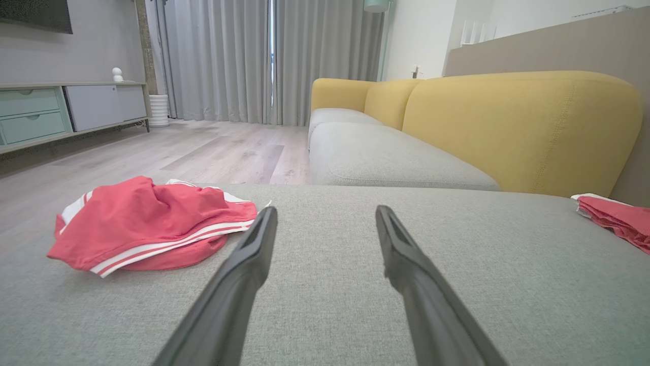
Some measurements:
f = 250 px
**Question:** how far away is the point at [395, 307] from the camera in this shot
Report lengths in feet. Number only.
**Answer:** 0.8

**Question:** Please report the distance between the lens and the point at [432, 211]. Report lengths in feet. Number only.
**Answer:** 1.3

**Question:** So how far away from us is the point at [418, 51] in this picture (feet)? Number only.
**Answer:** 7.3

**Question:** Check which of the point at [219, 32] and the point at [562, 172] is farther from the camera.
**Answer:** point at [219, 32]

**Question:** Estimate depth: the point at [101, 127]. Report lengths in feet. Number only.
**Answer:** 6.4

**Question:** How long would a straight line from the point at [395, 307] to the point at [418, 51] be (feet)? Number only.
**Answer:** 8.4

**Question:** What distance separates the point at [562, 172] from the point at [101, 127] (feet)? Number only.
**Answer:** 9.3

